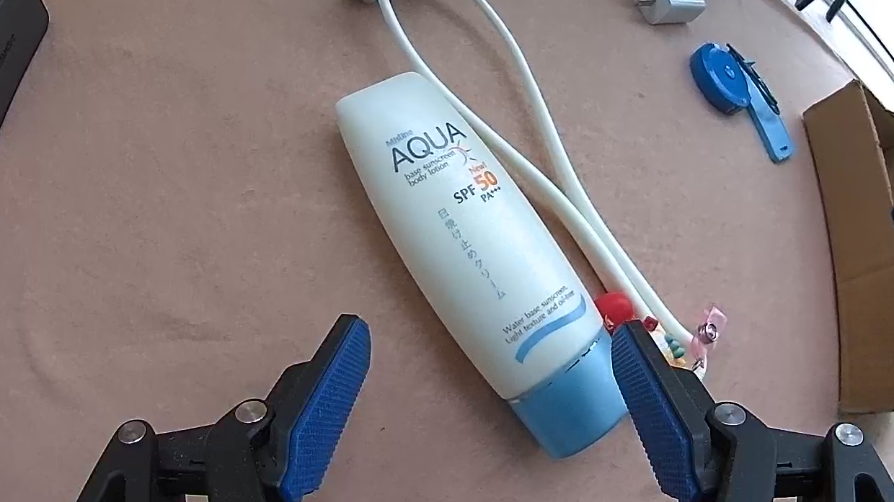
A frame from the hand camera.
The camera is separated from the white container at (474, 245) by 13.2 cm.
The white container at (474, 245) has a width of 4.4 cm.
